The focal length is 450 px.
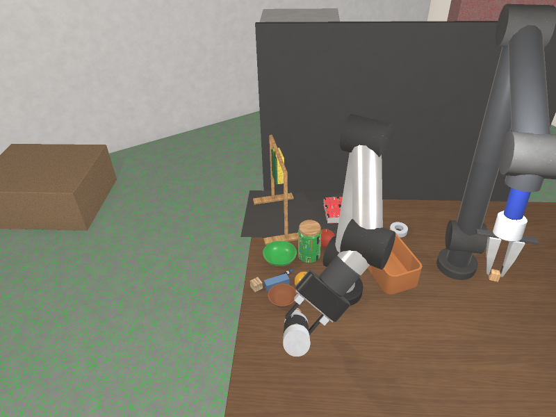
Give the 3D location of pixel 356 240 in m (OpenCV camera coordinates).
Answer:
(0.185, 0.076, 1.043)

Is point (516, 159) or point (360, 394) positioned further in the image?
point (360, 394)

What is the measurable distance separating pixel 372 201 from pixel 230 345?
137.8 centimetres

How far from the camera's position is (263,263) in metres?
1.51

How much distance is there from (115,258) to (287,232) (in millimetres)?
1474

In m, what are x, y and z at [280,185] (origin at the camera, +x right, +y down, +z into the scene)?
(0.012, -0.111, 2.185)

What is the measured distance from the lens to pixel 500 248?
60.91 inches

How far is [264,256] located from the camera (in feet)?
4.91

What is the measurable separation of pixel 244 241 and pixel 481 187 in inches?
66.26

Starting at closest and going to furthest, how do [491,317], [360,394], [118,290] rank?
[360,394]
[491,317]
[118,290]

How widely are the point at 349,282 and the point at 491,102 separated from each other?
60.2cm

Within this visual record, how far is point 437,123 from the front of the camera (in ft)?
6.32

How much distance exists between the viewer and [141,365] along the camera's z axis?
2092 millimetres

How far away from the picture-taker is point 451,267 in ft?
4.71

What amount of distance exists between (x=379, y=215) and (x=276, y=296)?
0.49 m

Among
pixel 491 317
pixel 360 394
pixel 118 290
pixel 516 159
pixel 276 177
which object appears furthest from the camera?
pixel 118 290

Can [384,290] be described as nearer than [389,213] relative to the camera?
Yes

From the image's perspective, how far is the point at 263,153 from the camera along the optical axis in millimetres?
2071

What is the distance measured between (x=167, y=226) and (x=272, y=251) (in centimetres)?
147.5

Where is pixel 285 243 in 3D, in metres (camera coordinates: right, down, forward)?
(0.028, 0.122, 1.552)

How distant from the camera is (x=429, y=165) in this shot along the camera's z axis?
2.06 m

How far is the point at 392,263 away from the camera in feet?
4.92

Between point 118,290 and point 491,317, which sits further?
point 118,290
